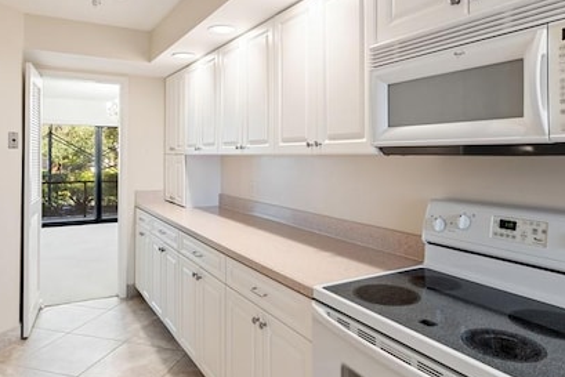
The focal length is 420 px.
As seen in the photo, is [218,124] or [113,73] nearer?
[218,124]

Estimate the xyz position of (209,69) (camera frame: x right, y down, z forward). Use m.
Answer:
(-0.58, -0.93, 3.18)

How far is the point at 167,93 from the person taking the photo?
4148 mm

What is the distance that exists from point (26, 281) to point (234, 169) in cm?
184

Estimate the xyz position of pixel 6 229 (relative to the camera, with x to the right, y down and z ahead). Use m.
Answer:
(-2.06, 0.30, 3.02)

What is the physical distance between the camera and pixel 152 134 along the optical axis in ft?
13.7

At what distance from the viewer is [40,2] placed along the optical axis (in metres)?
2.84

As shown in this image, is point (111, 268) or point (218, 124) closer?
point (218, 124)

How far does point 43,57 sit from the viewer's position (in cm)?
335

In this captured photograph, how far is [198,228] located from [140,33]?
2002mm

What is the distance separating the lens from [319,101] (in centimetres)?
195

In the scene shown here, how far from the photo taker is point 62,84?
19.5 ft

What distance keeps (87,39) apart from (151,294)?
2224 mm

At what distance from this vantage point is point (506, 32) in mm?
1180

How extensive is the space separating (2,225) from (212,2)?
2.24 metres

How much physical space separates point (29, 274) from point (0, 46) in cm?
174

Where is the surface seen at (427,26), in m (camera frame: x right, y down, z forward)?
(0.49, -0.55, 1.40)

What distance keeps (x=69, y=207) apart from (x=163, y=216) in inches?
229

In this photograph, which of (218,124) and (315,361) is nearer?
(315,361)

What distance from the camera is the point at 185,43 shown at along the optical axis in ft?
9.65

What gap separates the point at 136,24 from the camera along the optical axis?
3.38m

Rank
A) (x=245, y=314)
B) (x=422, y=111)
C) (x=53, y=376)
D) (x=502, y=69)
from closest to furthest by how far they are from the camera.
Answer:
(x=502, y=69), (x=422, y=111), (x=245, y=314), (x=53, y=376)

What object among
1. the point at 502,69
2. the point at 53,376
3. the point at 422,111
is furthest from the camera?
the point at 53,376
